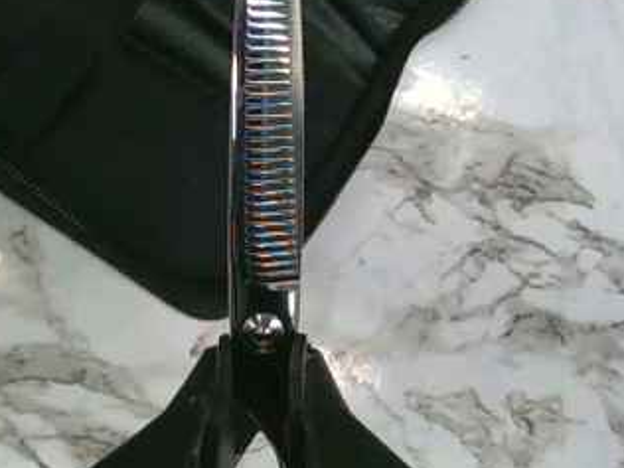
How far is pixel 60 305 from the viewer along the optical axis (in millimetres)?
261

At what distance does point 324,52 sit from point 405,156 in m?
0.047

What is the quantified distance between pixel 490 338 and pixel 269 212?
18.1 centimetres

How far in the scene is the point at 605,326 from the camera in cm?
30.3

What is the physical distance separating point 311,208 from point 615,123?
0.118 meters

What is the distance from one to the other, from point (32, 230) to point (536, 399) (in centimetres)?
19.8

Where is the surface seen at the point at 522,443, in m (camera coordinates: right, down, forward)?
(0.083, 0.083, 0.305)

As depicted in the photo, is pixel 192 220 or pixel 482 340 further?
pixel 482 340

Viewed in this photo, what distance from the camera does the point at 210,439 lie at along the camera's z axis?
0.323 feet

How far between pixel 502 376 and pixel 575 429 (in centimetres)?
4.1

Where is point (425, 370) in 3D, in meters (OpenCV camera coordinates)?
(0.043, 0.051, 0.291)

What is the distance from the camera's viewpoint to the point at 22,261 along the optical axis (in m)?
0.256

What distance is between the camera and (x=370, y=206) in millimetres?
275

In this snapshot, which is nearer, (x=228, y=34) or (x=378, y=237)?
(x=228, y=34)

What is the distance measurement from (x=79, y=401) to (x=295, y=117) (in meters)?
0.173

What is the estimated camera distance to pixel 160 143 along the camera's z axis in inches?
9.04

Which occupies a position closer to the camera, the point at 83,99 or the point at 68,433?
the point at 83,99

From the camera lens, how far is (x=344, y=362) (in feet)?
0.933

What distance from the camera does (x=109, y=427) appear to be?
0.272 meters

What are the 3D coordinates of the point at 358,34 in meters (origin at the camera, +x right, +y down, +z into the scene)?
(0.015, -0.065, 0.257)

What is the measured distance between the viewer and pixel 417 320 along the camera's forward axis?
28.7cm

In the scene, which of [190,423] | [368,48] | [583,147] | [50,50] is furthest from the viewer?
[583,147]

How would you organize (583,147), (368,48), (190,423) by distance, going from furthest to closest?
1. (583,147)
2. (368,48)
3. (190,423)
